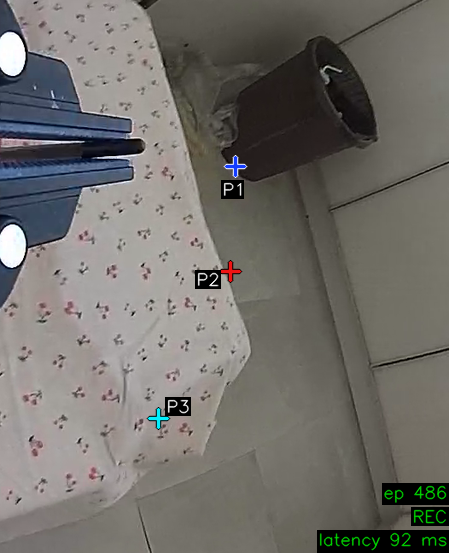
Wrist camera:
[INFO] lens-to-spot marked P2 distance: 1.075 m
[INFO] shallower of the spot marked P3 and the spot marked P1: the spot marked P3
